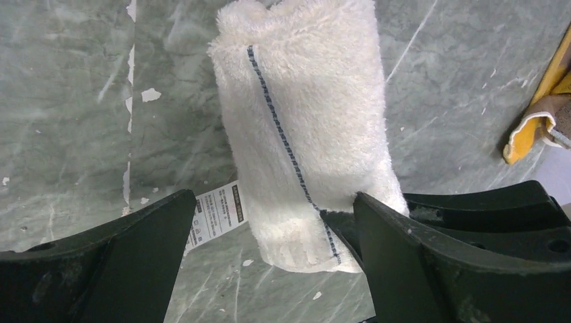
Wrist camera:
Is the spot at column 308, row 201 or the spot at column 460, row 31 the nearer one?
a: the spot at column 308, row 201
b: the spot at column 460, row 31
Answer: a
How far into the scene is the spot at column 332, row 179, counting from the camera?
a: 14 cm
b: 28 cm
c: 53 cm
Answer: a
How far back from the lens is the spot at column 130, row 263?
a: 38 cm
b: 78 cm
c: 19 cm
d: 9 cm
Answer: d
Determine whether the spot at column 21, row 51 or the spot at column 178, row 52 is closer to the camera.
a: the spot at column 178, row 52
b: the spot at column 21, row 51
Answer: b
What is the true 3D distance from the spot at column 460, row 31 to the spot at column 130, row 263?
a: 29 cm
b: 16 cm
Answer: a
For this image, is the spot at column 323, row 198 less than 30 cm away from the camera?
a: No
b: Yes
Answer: b
